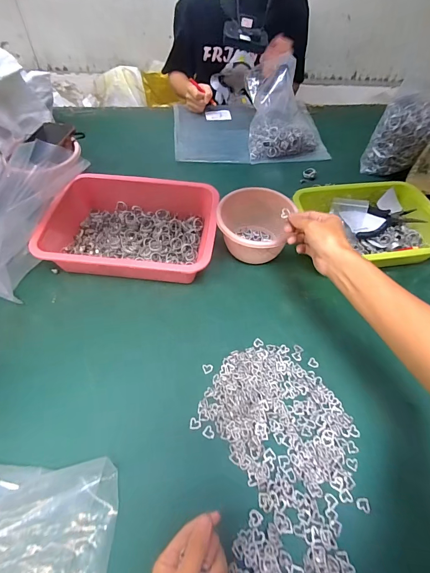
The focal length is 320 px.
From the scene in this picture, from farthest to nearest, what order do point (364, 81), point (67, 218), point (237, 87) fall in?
point (364, 81), point (237, 87), point (67, 218)

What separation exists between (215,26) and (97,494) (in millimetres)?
1126

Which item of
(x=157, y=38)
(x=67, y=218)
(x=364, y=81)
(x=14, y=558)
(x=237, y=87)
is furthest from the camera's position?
(x=364, y=81)

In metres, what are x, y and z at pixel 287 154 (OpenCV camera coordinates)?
(0.190, -0.343, 0.827)

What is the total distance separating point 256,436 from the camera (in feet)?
1.395

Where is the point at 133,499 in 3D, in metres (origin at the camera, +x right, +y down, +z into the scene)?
(-0.101, 0.266, 0.397)

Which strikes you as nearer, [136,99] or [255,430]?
[255,430]

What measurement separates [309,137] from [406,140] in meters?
0.231

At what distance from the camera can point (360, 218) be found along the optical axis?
60.5cm

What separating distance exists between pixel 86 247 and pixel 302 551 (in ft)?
1.852

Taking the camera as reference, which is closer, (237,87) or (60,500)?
(60,500)

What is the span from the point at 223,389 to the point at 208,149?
25.40 inches

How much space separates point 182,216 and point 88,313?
272 mm

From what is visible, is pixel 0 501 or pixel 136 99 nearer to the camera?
pixel 0 501

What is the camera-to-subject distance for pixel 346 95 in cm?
177.8

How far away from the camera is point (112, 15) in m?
1.510

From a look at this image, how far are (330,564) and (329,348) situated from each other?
273mm

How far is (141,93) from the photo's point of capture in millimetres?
1566

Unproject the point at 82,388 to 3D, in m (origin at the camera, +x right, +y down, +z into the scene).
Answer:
(-0.195, 0.150, 0.470)

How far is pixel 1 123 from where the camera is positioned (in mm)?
661

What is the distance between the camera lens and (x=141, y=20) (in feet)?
4.936

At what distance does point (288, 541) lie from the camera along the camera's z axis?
366 millimetres

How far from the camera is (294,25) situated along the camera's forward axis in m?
0.922
